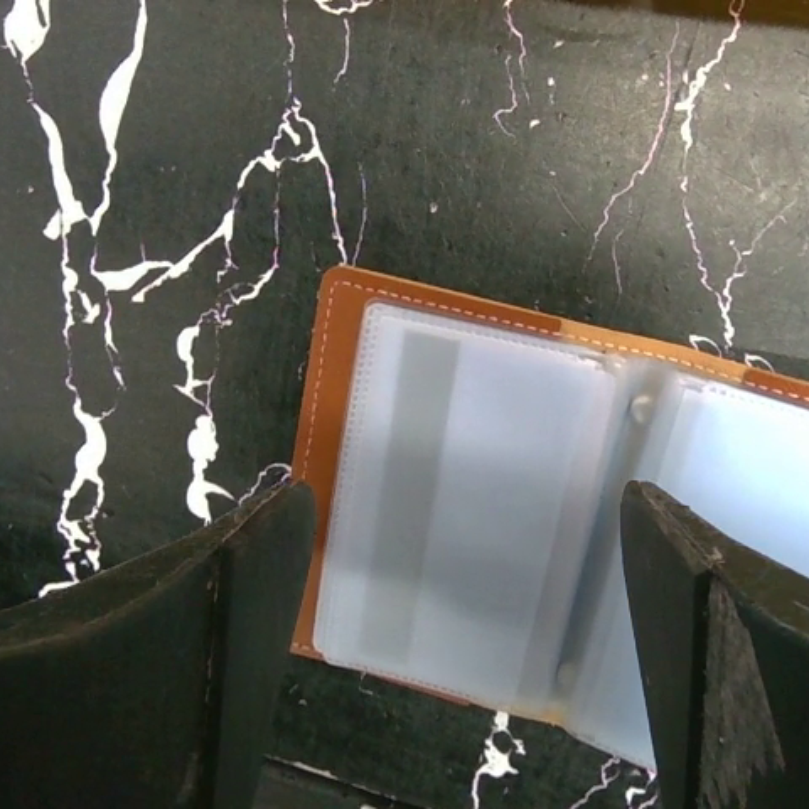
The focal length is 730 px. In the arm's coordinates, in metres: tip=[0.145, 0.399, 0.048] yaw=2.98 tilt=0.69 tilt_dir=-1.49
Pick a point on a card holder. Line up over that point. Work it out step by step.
Card holder: pixel (491, 412)
Going straight down, the gripper lands at: (485, 466)
Error right in the picture ≈ 0.001 m
Error up in the picture ≈ 0.013 m
Picture right, in the arm's axes = (cos(yaw), sin(yaw)) = (cos(2.98), sin(2.98)) = (-0.987, 0.161)
Picture up, in the arm's axes = (-sin(yaw), cos(yaw)) = (-0.161, -0.987)
Move = error right · picture right + error up · picture up = 0.001 · (-0.987, 0.161) + 0.013 · (-0.161, -0.987) = (-0.003, -0.013) m
Target = tip + move = (0.145, 0.399) + (-0.003, -0.013) = (0.142, 0.386) m
Distance to move = √((-0.003)² + (-0.013)²) = 0.013 m
Lined up already (within 0.02 m)? 0.013 < 0.02, so yes
